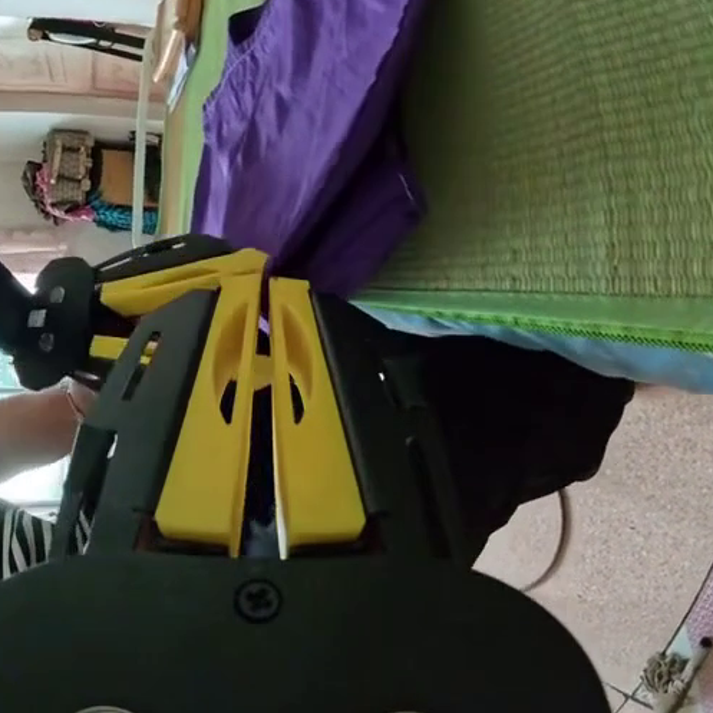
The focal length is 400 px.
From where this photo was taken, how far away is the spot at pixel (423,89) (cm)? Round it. 25 centimetres from the camera.
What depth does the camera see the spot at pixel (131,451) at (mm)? 66 millimetres from the camera.
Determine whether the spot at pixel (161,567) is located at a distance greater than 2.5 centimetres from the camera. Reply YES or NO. YES.
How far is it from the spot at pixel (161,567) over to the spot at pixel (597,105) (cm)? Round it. Somewhere around 24 centimetres.
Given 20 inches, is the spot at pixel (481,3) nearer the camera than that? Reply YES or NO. YES.
